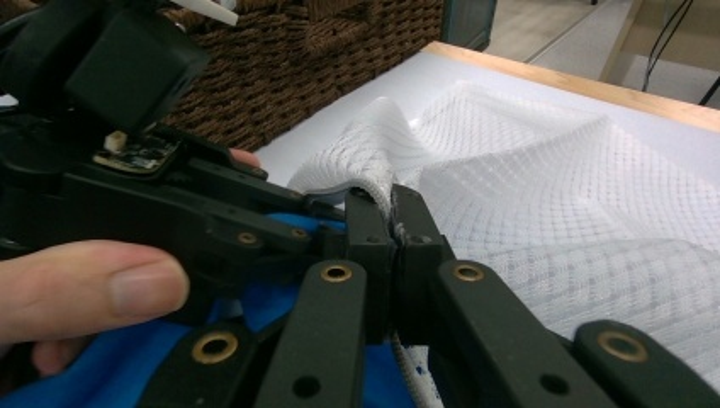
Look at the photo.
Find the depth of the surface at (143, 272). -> 3.2 in
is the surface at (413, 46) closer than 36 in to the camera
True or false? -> true
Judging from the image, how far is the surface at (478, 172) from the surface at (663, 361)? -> 7.7 in
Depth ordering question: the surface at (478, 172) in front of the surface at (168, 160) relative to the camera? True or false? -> false
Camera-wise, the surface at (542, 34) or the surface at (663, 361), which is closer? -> the surface at (663, 361)
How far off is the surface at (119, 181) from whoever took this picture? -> 3.4 in
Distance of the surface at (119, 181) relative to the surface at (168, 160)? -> 0.8 in
